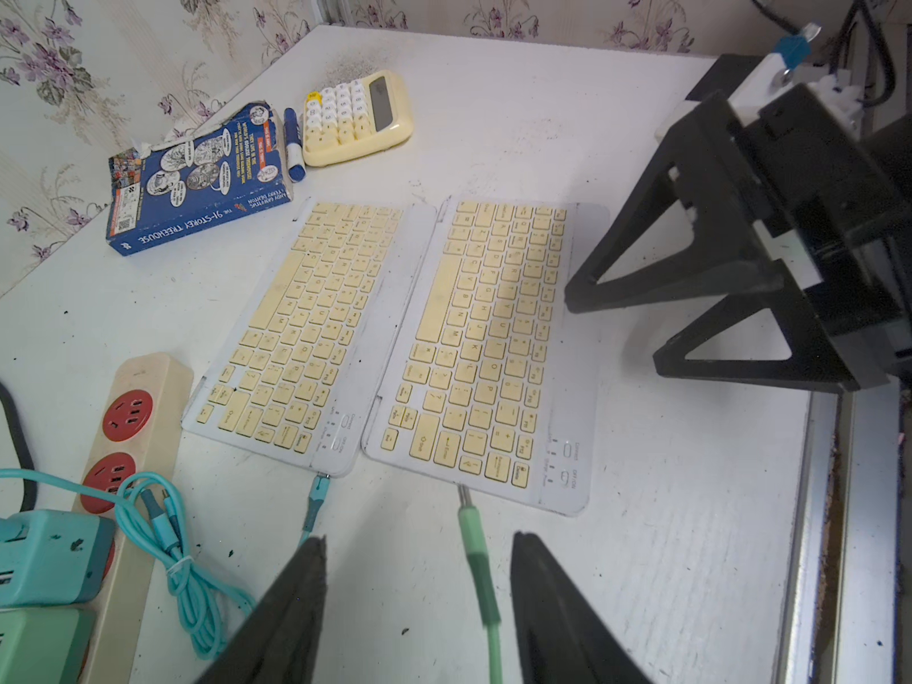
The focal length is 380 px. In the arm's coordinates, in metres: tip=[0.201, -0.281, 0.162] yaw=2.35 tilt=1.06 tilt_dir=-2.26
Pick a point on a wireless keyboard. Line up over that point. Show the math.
Wireless keyboard: pixel (483, 419)
Going straight down, the gripper lands at: (470, 584)
Gap right in the image ≈ 0.016 m
Gap up in the image ≈ 0.090 m
Image right, in the arm's axes = (cos(yaw), sin(yaw)) = (cos(2.35), sin(2.35)) = (-0.703, 0.711)
Image up, in the arm's axes = (-sin(yaw), cos(yaw)) = (-0.711, -0.703)
Move = gap right × image right + gap up × image up = 0.016 × (-0.703, 0.711) + 0.090 × (-0.711, -0.703) = (-0.075, -0.052) m
Goal = tip + move = (0.201, -0.281) + (-0.075, -0.052) = (0.126, -0.333) m
Distance to move = √((-0.075)² + (-0.052)²) = 0.091 m
Lined up already (within 0.02 m)? 0.091 ≥ 0.02, so no
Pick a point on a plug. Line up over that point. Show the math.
Plug: pixel (47, 568)
Going straight down, the gripper lands at: (470, 584)
Gap right in the image ≈ -0.208 m
Gap up in the image ≈ 0.004 m
Image right, in the arm's axes = (cos(yaw), sin(yaw)) = (cos(2.35), sin(2.35)) = (-0.703, 0.711)
Image up, in the arm's axes = (-sin(yaw), cos(yaw)) = (-0.711, -0.703)
Move = gap right × image right + gap up × image up = -0.208 × (-0.703, 0.711) + 0.004 × (-0.711, -0.703) = (0.143, -0.151) m
Goal = tip + move = (0.201, -0.281) + (0.143, -0.151) = (0.344, -0.432) m
Distance to move = √(0.143² + (-0.151)²) = 0.208 m
Lined up already (within 0.02 m)? 0.208 ≥ 0.02, so no
